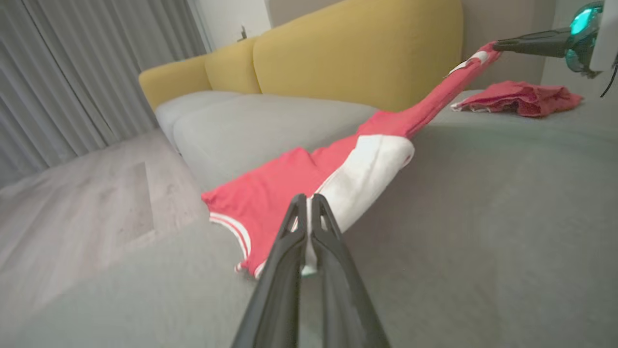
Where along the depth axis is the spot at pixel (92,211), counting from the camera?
1.28m
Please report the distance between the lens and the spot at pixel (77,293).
0.27m
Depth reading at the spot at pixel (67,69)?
2.28m
